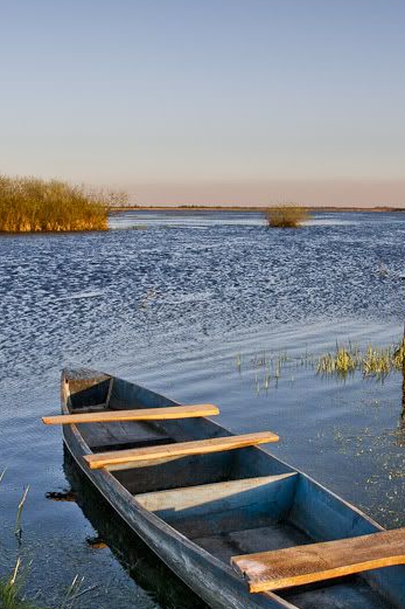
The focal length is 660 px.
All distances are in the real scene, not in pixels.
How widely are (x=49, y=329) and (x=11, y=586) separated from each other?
503 inches

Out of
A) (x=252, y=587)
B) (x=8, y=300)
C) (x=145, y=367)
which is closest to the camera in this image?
(x=252, y=587)

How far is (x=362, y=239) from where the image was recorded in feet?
185

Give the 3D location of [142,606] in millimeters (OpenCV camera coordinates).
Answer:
(-524, 2605, 5533)

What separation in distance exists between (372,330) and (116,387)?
9.60 m

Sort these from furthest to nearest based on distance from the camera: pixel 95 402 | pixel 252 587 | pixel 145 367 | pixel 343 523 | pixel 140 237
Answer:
pixel 140 237 → pixel 145 367 → pixel 95 402 → pixel 343 523 → pixel 252 587

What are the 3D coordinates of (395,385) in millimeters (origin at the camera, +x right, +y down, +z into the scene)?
(3683, 1531, 12343)

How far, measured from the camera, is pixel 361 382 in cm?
1257

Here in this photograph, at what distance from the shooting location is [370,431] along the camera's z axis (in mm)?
9743

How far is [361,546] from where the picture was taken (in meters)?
4.74

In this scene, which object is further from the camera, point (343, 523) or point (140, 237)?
point (140, 237)

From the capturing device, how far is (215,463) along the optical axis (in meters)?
7.83

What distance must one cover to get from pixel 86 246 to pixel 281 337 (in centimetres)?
2667

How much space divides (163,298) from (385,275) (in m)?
12.1

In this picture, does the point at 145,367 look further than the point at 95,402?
Yes

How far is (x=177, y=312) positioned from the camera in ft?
67.5

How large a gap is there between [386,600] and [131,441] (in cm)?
470

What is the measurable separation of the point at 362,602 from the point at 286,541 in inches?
49.8

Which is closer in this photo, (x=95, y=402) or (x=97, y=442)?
(x=97, y=442)

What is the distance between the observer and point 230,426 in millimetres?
10205

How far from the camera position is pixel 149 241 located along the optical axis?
49664mm

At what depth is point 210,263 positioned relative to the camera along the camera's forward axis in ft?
113

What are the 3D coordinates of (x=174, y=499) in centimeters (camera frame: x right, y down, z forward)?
(-28, 193, 644)
